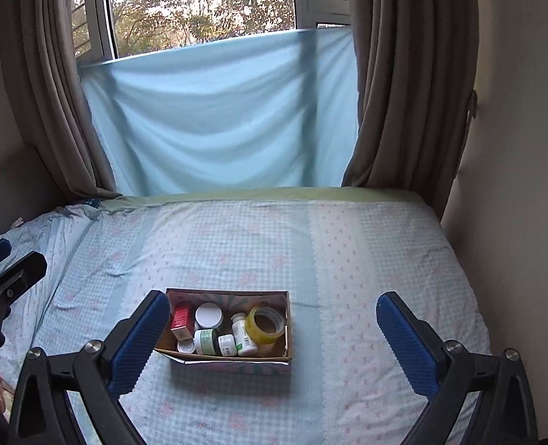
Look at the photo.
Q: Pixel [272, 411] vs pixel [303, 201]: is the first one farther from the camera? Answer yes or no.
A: no
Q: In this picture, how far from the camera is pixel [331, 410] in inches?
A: about 16.3 in
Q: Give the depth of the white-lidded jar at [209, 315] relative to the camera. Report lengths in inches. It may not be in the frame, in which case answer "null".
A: about 21.8 in
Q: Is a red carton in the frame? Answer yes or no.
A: yes
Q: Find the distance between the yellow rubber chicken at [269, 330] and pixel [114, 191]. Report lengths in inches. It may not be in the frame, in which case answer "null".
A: null
